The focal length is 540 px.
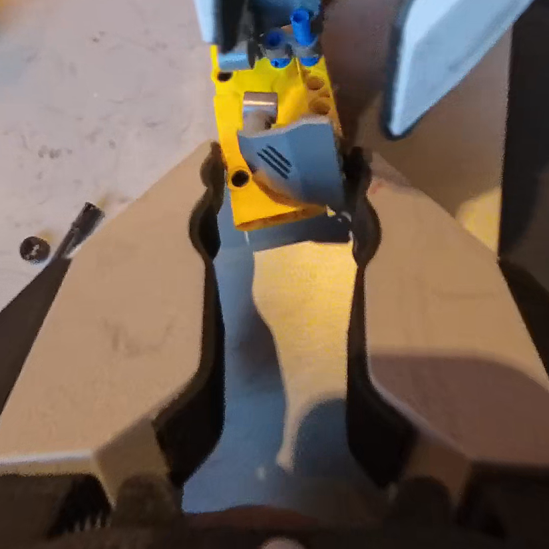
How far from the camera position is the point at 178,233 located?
0.325 feet

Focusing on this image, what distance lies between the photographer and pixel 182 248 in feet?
0.316

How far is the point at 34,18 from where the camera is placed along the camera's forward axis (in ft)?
0.567

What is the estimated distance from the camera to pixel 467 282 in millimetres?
89

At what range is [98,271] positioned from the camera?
0.301 feet

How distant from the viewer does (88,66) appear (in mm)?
167

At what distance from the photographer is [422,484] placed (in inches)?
2.51

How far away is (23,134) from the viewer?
168 mm
